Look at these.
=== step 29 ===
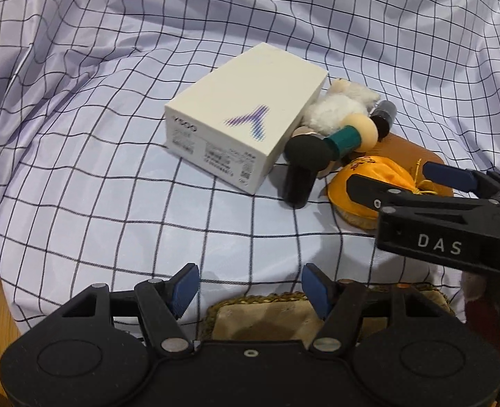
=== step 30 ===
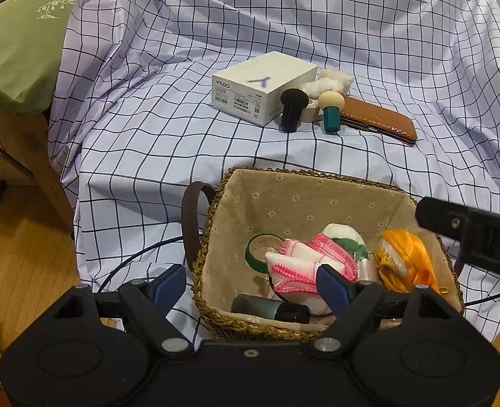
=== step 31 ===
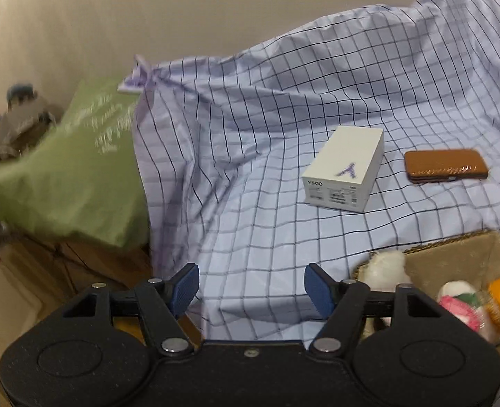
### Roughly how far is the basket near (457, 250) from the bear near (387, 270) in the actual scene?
I'd say 12.5 centimeters.

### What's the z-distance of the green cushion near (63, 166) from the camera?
I'd estimate 33.2 centimeters.

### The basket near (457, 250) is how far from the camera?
The depth is 24.6 centimeters.

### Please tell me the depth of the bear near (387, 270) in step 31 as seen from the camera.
Looks like 23.4 centimeters.

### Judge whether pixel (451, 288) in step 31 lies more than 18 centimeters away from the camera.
Yes

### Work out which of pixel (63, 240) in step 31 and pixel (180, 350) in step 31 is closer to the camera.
Pretty sure it's pixel (180, 350) in step 31.

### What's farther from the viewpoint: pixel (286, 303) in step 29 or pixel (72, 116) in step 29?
Pixel (72, 116) in step 29, I'd say.

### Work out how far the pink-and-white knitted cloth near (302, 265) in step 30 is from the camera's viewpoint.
Somewhere near 21.4 centimeters.

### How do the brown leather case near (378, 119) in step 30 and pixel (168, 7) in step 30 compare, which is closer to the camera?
The brown leather case near (378, 119) in step 30 is closer.

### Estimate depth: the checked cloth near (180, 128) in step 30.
Approximately 33.8 centimeters.

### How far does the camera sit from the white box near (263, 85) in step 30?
Close to 31.6 centimeters.

